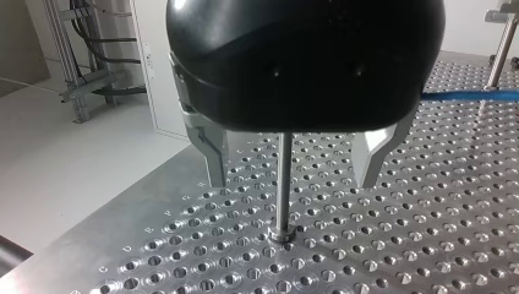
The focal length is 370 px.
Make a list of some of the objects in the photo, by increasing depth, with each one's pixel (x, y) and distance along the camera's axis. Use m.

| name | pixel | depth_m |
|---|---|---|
| metal rod post | [282, 232] | 0.250 |
| metal rod post | [507, 41] | 0.443 |
| white cabinet | [466, 31] | 0.993 |
| white cabinet | [148, 16] | 1.496 |
| grey metal frame | [78, 86] | 1.843 |

